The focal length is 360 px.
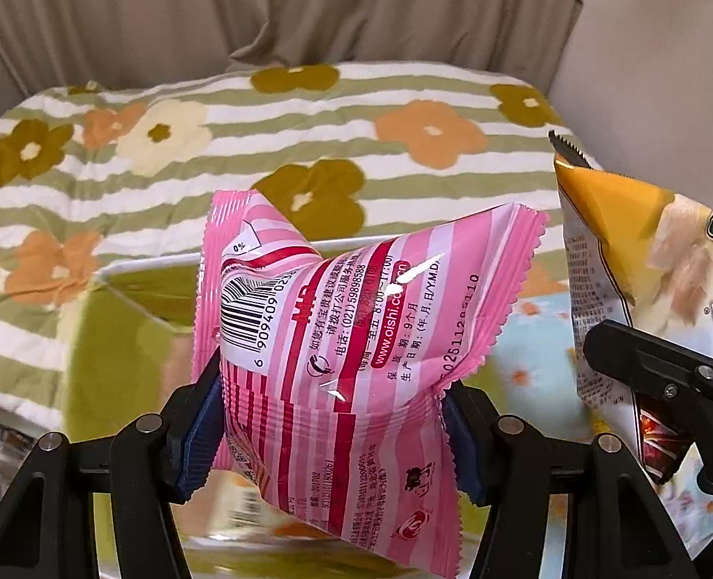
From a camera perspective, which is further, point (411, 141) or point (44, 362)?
point (411, 141)

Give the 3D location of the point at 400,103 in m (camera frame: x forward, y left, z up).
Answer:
(0.933, -0.133, 0.532)

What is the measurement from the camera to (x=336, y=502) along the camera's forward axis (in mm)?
89

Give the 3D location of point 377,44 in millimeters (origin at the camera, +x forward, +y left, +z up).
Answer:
(1048, -88, 853)

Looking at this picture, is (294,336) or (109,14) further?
(109,14)

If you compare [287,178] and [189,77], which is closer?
[287,178]

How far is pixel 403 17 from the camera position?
97.8 cm

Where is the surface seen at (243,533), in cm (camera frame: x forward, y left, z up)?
(24.1, 9.0, -20.8)

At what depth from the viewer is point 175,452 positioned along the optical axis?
6.7cm

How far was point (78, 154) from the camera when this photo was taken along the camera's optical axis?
750mm

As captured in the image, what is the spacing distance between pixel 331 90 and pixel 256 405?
3.475ft

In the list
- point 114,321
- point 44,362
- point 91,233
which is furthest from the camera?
point 91,233

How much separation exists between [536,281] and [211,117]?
0.911 m

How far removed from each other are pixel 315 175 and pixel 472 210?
1.179 feet

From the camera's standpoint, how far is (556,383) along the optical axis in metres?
0.372

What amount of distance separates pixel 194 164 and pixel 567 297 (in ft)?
2.756

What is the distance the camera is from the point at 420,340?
0.267 ft

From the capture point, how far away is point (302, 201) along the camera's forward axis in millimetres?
736

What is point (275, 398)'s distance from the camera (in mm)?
84

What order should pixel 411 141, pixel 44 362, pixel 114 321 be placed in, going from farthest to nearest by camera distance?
1. pixel 411 141
2. pixel 44 362
3. pixel 114 321

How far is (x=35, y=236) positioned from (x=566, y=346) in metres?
1.032

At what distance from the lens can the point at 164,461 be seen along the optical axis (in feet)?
0.214

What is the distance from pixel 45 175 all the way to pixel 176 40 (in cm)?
63.5
